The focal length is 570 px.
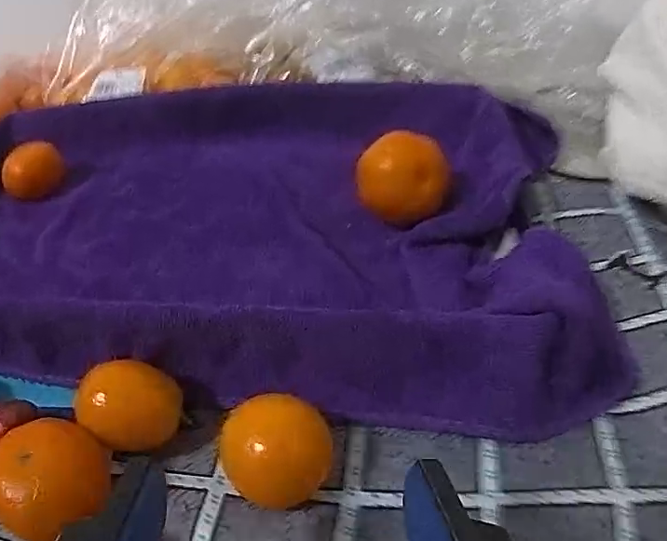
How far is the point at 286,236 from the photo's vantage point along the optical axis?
0.874 feet

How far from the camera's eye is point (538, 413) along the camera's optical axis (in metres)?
0.174

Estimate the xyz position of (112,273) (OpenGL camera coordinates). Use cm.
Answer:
(-10.3, 0.0, -25.4)

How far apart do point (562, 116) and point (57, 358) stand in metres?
0.343

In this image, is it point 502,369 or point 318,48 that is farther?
point 318,48

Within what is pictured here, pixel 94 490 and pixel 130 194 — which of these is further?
pixel 130 194

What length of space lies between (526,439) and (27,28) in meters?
0.559

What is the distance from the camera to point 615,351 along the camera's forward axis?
0.185m

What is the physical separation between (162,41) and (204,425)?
352 millimetres

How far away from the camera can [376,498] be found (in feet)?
0.537

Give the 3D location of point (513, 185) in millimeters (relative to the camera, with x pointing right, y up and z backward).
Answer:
(78, 37, -239)

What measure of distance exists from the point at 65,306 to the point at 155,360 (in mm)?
38

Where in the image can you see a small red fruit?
(8, 416)

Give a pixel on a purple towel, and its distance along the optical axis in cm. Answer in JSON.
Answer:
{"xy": [235, 242], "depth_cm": 26.5}

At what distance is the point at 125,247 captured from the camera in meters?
0.269

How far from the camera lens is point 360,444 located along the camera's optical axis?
181 millimetres

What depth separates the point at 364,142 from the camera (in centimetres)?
33.3

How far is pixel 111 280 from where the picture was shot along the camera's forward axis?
0.819ft

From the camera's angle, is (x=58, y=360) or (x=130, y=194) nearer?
(x=58, y=360)
